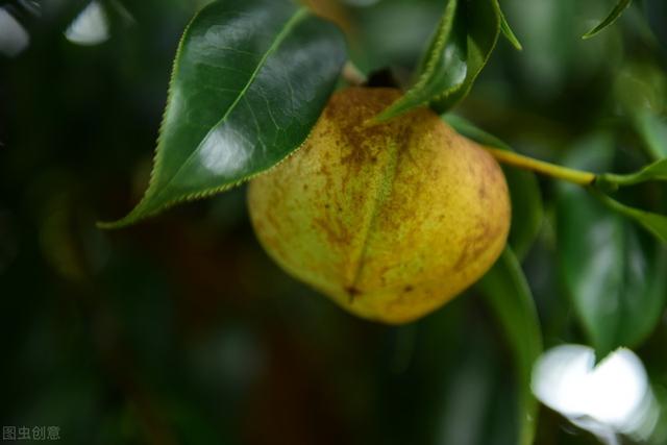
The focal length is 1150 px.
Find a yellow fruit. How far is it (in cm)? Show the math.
Pixel: (384, 208)
Edge pixels: (250, 192), (509, 225)
Apparent span = √((509 − 250)² + (225 − 192)²) = 261 px
True span ≈ 4.5 cm
Depth = focal length × true span ÷ apparent span = 1150 × 4.5 ÷ 261 = 19.8 cm
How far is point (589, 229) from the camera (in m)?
0.239
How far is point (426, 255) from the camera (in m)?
0.199
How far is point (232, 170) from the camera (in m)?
0.181
